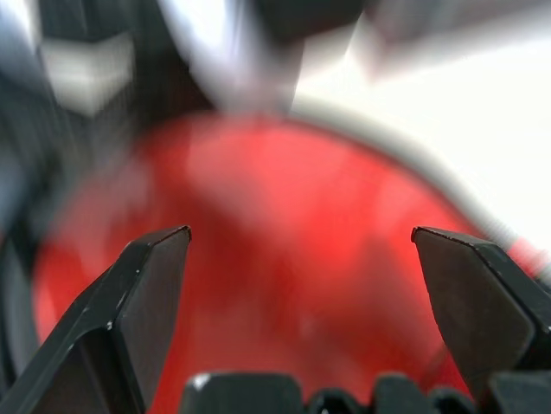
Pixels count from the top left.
The camera's distance to the red fabric located at (284, 260) comes out to 139 mm.
Between the point at (361, 178) and the point at (506, 356), the nearer to the camera turns out to be the point at (506, 356).
The distance separating the red fabric located at (284, 260) and the point at (506, 356) is roughly 85 mm.
